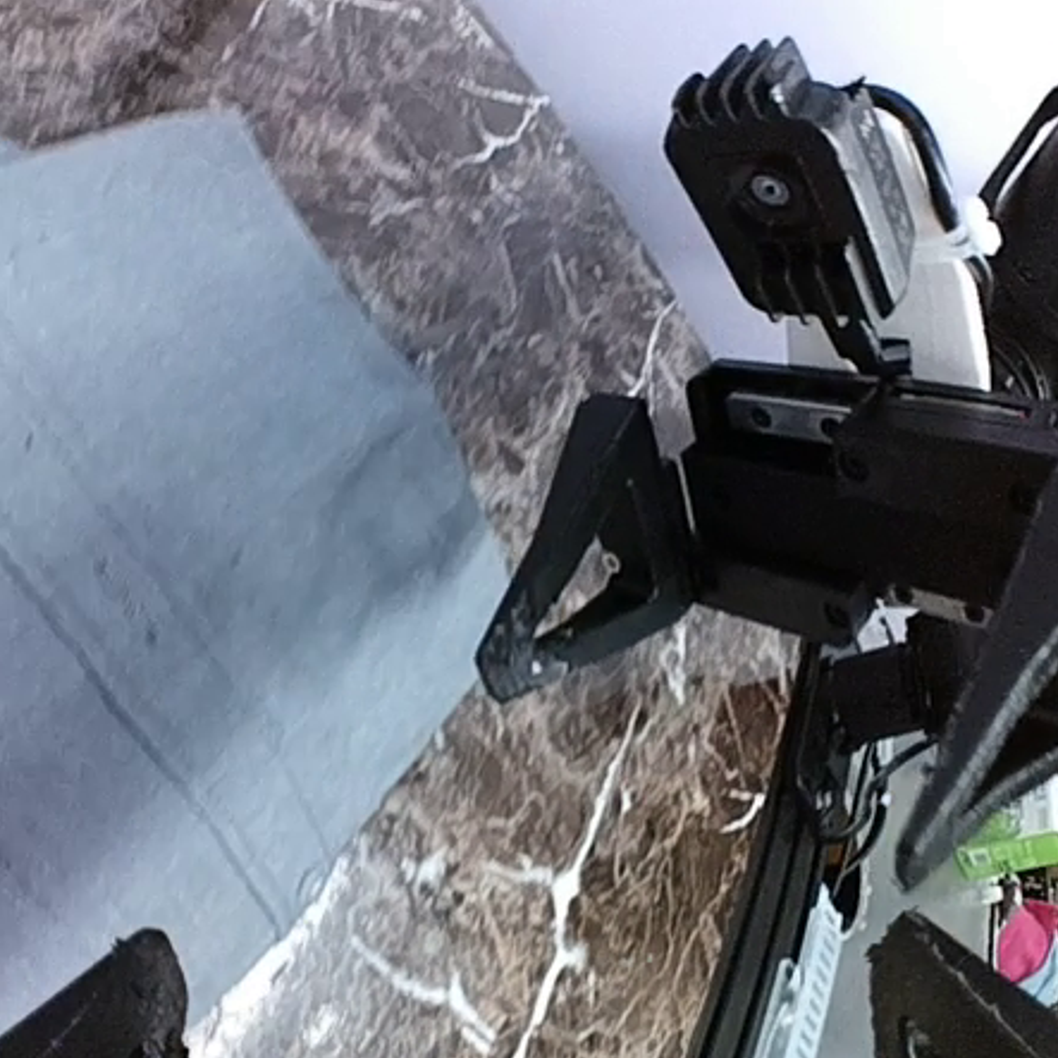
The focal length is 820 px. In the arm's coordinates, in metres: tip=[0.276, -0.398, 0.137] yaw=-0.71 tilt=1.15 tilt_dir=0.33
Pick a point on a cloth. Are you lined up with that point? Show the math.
Cloth: at (137, 576)
Going straight down, the gripper lands at: (130, 939)
Offset right in the image ~ -0.011 m
Offset up in the image ~ 0.094 m
Image right, in the arm's axes = (cos(yaw), sin(yaw)) = (cos(-0.71), sin(-0.71)) = (0.758, -0.652)
Image up, in the arm's axes = (-sin(yaw), cos(yaw)) = (0.652, 0.758)
Move = offset right * image right + offset up * image up = -0.011 * (0.758, -0.652) + 0.094 * (0.652, 0.758) = (0.053, 0.078) m
Target = tip + move = (0.276, -0.398) + (0.053, 0.078) = (0.329, -0.320) m
Length of the move = sqrt(0.053**2 + 0.078**2) = 0.094 m
Lined up (within 0.02 m)? 0.094 >= 0.02, so no
